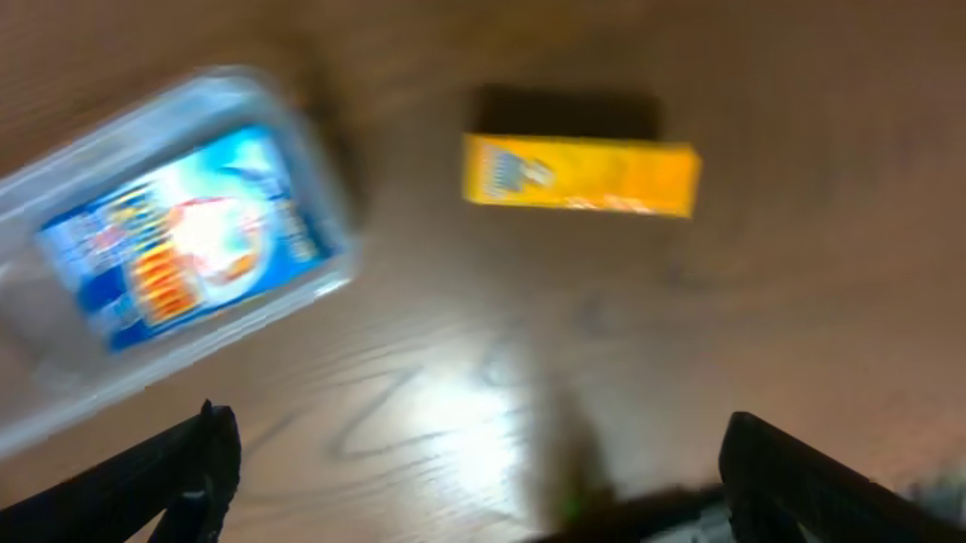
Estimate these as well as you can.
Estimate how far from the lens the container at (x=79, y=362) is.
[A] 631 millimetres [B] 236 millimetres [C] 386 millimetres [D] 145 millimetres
C
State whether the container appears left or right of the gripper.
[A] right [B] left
B
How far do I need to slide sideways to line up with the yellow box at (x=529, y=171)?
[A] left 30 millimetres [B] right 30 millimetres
B
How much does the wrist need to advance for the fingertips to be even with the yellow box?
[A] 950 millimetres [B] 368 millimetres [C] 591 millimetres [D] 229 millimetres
D
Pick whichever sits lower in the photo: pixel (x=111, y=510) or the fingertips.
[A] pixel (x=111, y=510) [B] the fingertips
A
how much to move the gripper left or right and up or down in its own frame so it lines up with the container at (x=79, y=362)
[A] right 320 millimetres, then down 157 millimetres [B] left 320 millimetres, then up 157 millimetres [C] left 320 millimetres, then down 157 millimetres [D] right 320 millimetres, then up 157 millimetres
C
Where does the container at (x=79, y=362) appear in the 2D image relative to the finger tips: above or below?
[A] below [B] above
B
